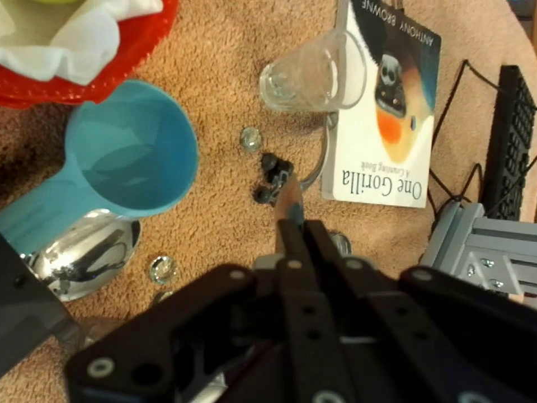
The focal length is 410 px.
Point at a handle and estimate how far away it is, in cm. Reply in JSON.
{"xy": [37, 217], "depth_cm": 18.0}
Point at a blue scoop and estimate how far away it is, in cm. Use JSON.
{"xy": [127, 174], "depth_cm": 23.6}
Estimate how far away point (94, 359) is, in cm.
8.7
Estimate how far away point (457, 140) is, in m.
0.518
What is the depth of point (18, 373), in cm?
20.9
